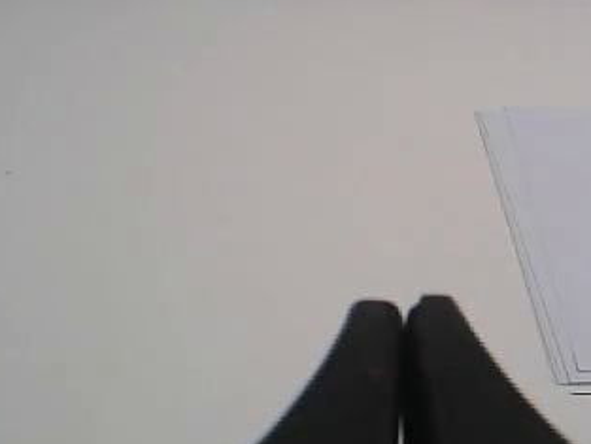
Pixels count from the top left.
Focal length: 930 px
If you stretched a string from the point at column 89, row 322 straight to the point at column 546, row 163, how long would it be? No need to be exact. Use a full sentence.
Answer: The point at column 89, row 322 and the point at column 546, row 163 are 245 millimetres apart.
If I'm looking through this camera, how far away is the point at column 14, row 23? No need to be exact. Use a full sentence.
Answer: From where the picture was taken, the point at column 14, row 23 is about 612 millimetres away.
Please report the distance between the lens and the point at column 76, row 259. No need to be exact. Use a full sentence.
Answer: The photo places the point at column 76, row 259 at a depth of 431 millimetres.
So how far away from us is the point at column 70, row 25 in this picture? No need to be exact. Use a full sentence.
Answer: From the viewpoint of this photo, the point at column 70, row 25 is 610 millimetres away.
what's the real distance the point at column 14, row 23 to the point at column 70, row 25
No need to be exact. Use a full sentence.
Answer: Measured point to point, the point at column 14, row 23 and the point at column 70, row 25 are 35 millimetres apart.
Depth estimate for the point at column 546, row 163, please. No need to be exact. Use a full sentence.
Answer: The photo places the point at column 546, row 163 at a depth of 485 millimetres.
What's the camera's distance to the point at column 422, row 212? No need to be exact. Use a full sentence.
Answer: The camera's distance to the point at column 422, row 212 comes out to 453 millimetres.
